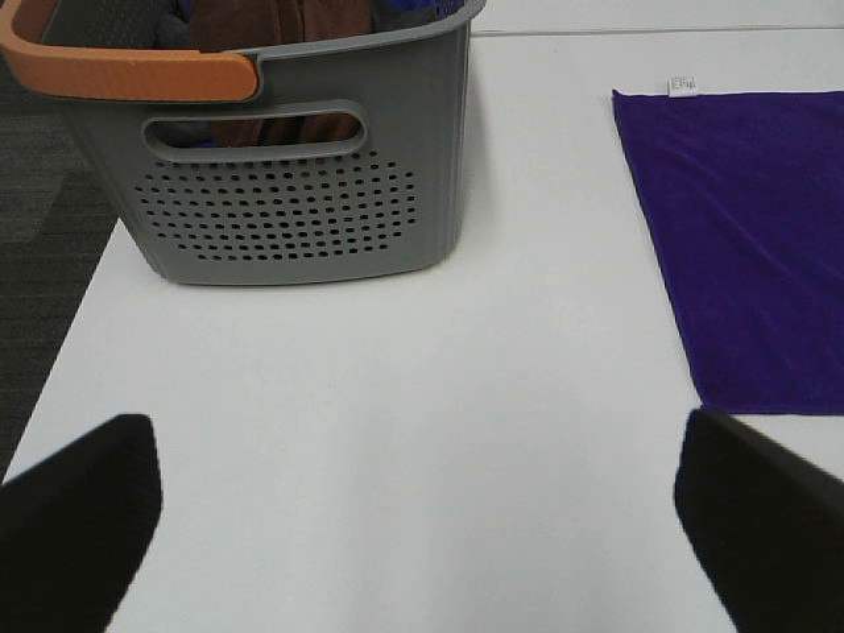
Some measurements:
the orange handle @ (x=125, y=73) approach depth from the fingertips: 226 millimeters
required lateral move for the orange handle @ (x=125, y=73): left
